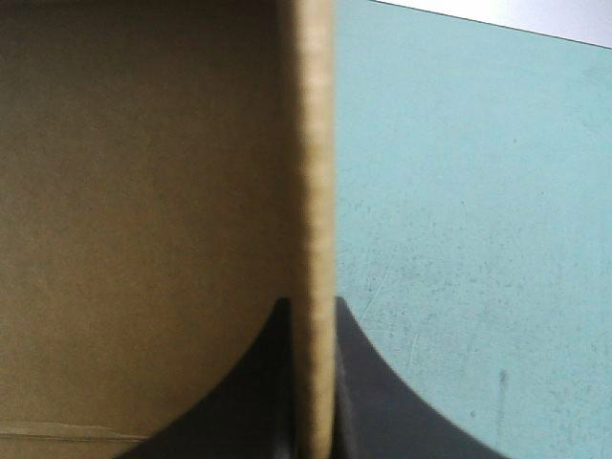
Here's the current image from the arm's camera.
At what distance from the camera does point (448, 55) appear, in meters?
=> 0.489 metres
is point (415, 27) further away than 0.9 metres from cam
Yes or no?
=> no
From where the camera sits, does point (510, 438) lie nearer than point (461, 437)? Yes or no?
=> no
What's the distance from my viewpoint to point (476, 218), in meters?
=> 0.417 metres
